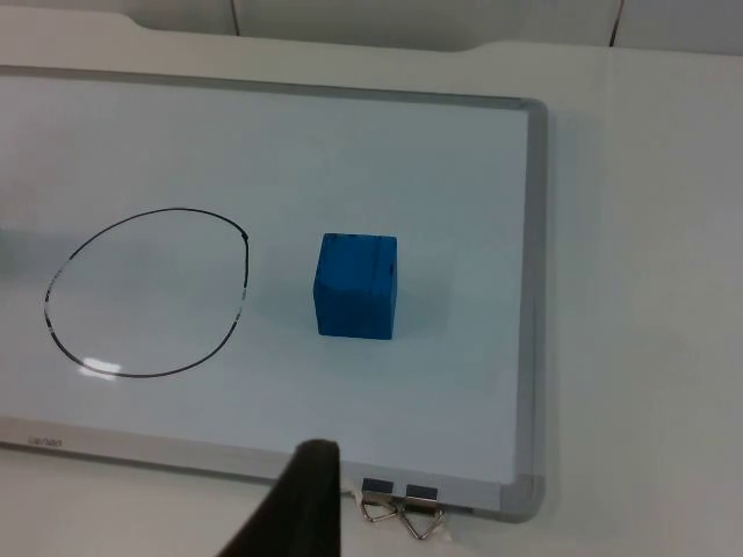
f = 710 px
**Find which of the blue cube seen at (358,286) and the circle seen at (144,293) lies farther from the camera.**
the circle

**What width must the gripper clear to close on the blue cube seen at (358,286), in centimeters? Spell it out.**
five centimetres

